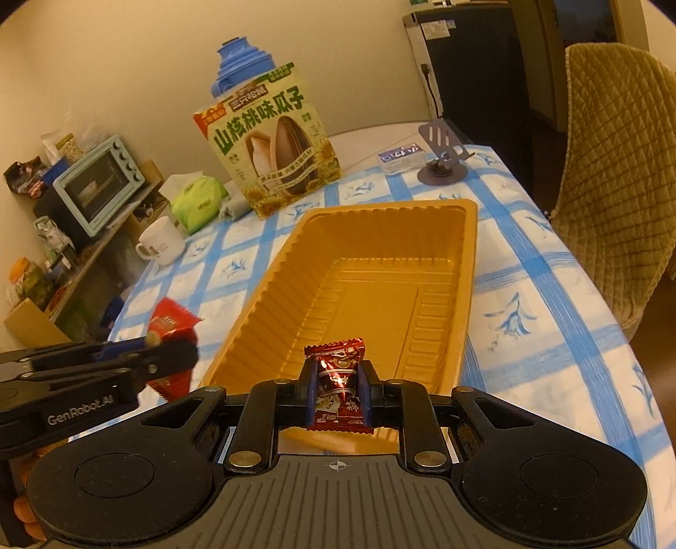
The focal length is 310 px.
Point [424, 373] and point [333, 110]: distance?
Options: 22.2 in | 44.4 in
44.4 in
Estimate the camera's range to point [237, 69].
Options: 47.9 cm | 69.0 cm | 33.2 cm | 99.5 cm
47.9 cm
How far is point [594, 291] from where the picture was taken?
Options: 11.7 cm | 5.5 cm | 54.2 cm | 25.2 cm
25.2 cm
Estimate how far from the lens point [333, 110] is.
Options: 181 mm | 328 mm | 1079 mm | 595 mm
1079 mm
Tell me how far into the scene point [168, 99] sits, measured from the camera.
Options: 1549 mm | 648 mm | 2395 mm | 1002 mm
1002 mm
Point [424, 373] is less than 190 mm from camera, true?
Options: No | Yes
No
